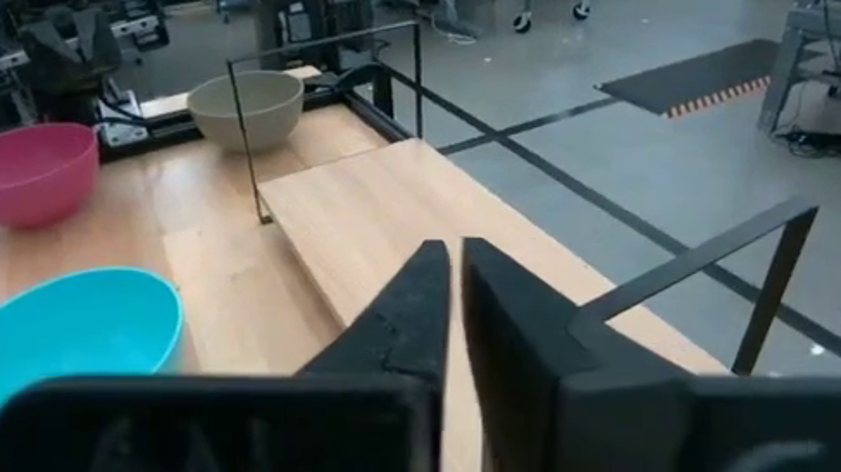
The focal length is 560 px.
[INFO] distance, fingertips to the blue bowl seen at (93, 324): 15.7 inches
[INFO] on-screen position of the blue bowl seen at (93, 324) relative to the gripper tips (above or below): below
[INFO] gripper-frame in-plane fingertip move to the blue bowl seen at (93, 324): 9.3 inches to the left, then 7.9 inches down
